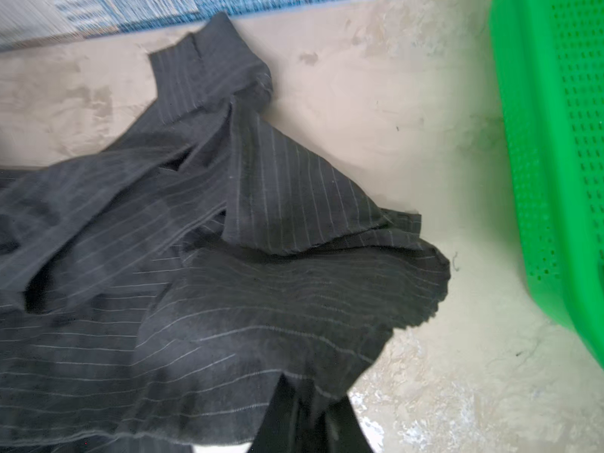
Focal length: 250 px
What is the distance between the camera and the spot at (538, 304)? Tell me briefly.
About 195 mm from the camera.

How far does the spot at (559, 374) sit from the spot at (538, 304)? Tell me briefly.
It's about 51 mm.

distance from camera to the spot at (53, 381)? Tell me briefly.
238 mm from the camera.

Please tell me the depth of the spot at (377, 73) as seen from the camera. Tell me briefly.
Close to 273 mm.

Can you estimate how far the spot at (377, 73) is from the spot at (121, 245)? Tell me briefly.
Somewhere around 303 mm.

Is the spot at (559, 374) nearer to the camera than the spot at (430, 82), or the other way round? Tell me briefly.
The spot at (559, 374) is closer to the camera.

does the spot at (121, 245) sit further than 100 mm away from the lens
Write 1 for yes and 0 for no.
1

